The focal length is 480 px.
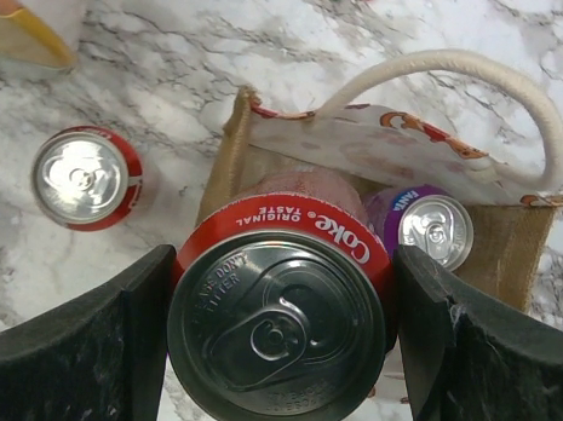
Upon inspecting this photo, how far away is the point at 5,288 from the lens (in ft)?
1.272

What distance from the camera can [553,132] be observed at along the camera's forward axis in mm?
187

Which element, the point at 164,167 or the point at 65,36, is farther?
the point at 164,167

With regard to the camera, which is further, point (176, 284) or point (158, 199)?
point (158, 199)

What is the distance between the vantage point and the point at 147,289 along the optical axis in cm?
11.2

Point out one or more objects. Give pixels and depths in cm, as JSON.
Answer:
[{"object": "tan canvas bag", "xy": [512, 246], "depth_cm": 31.0}, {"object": "red Coke can", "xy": [279, 318], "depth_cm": 11.5}, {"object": "purple Fanta can", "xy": [434, 228], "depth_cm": 31.7}]

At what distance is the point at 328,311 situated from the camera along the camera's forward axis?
117 mm

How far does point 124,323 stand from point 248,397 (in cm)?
3.9

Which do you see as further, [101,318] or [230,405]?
[230,405]

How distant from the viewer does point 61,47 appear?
0.877 feet

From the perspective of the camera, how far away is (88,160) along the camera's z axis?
0.933 feet

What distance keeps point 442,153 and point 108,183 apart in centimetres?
20.6

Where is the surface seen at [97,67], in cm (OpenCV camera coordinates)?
(-15.0, -11.7, 39.2)

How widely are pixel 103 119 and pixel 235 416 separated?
1.079 ft

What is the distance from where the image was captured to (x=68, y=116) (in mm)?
390

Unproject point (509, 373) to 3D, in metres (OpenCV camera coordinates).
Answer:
(0.031, 0.023, 0.065)

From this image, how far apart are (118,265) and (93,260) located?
0.063 feet

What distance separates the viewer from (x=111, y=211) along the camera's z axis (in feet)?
0.940
